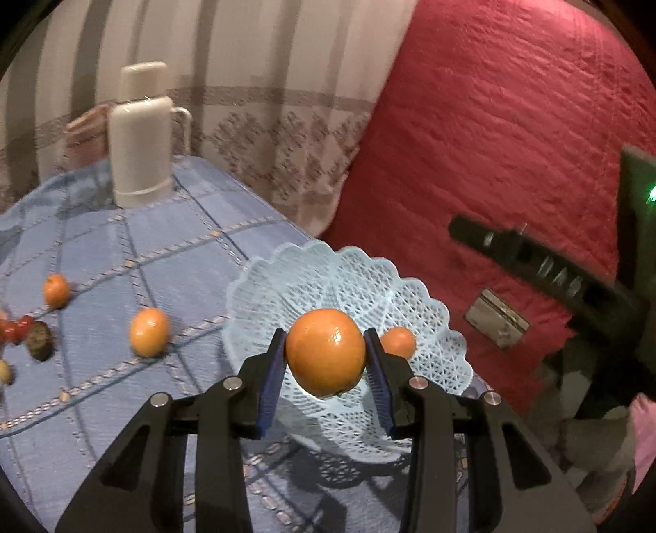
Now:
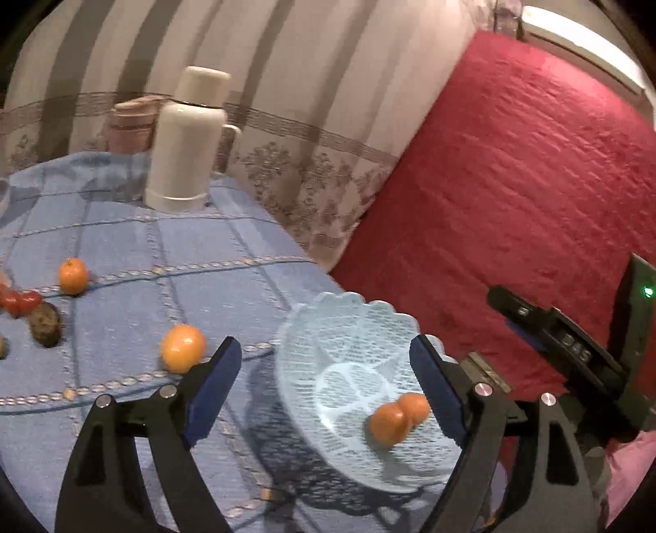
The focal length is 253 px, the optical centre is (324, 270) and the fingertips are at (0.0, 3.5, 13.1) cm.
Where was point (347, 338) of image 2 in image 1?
[320, 291]
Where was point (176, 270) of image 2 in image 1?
[145, 259]
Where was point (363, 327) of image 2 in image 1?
[337, 277]
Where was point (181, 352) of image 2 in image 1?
[146, 335]
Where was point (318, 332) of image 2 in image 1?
[283, 287]
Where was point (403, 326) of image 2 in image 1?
[381, 272]
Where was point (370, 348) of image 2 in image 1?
[348, 299]
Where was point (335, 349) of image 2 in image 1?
[307, 304]
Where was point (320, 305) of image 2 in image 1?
[280, 259]
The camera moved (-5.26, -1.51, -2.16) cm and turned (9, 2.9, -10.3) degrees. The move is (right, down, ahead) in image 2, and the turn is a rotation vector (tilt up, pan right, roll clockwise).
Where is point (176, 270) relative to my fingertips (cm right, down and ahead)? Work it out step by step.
Same point in image 1: (145, 259)
Lens distortion: too large to triangulate
Depth by eye ≈ 27.1 cm
Right of the camera ≈ -18.2 cm
Down from the camera ≈ 0.0 cm
Offset = (right, down, depth) - fingertips = (-18.2, 0.0, 27.1) - (0.0, 3.5, 13.1) = (-18.2, -3.5, 14.0) cm
Between the fingers? no
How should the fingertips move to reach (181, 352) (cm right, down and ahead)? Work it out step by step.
Same point in image 1: (146, 335)
Lens distortion: too large to triangulate
Depth by eye ≈ 17.2 cm
Right of the camera ≈ -11.5 cm
Down from the camera ≈ 6.6 cm
Offset = (right, down, depth) - fingertips = (-11.5, 6.6, 17.2) - (0.0, 3.5, 13.1) = (-11.5, 3.1, 4.1) cm
Between the fingers? no
